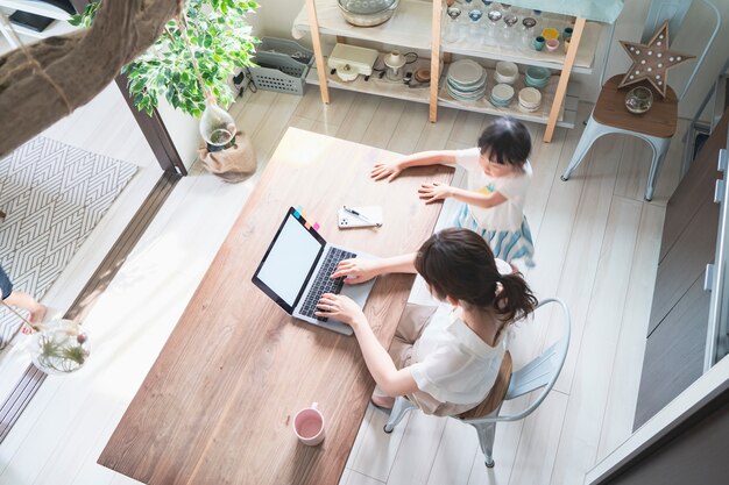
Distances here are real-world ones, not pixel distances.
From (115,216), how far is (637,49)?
266 centimetres

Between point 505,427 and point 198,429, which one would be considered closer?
point 198,429

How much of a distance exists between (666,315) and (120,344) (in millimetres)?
2362

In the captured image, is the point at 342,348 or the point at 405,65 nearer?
the point at 342,348

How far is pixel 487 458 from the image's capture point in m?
2.16

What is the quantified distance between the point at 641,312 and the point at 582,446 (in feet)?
2.26

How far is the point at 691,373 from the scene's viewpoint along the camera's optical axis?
1.77 meters

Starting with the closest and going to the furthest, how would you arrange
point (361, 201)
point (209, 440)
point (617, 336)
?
point (209, 440), point (361, 201), point (617, 336)

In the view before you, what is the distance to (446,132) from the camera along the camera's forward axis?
321cm

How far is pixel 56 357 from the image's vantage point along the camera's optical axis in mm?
2295

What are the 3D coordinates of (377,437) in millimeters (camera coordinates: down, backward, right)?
(792, -2289, 54)

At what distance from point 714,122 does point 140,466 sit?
2684 millimetres

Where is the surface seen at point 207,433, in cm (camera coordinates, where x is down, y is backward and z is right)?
(53, -158, -44)

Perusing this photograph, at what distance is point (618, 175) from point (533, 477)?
164 cm

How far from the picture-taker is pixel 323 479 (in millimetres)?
1498

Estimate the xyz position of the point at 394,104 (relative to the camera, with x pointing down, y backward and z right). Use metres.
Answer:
(-0.83, -3.37, 0.18)

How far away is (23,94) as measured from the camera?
2.90 feet

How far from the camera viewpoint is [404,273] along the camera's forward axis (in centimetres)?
185

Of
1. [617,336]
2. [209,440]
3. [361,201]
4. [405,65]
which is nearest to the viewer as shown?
[209,440]

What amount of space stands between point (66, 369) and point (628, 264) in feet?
8.31

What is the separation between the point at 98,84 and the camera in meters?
0.99

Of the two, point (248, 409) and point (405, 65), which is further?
point (405, 65)

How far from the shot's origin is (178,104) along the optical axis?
2299 millimetres
